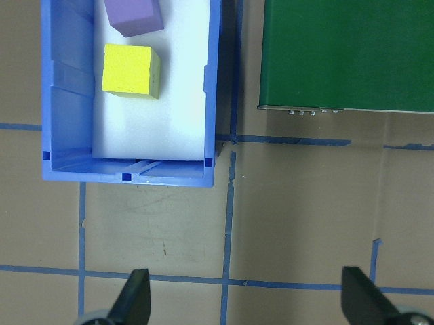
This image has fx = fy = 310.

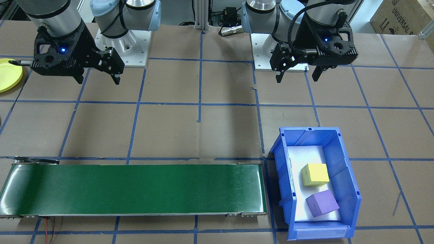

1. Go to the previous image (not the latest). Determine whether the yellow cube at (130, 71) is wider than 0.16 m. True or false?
false
